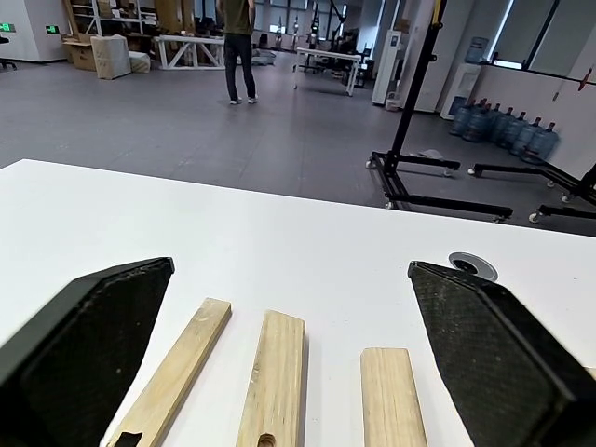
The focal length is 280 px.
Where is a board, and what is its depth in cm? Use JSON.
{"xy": [272, 418], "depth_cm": 17.5}
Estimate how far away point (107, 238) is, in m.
0.335
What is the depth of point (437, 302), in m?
0.079
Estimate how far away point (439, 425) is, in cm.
20.8
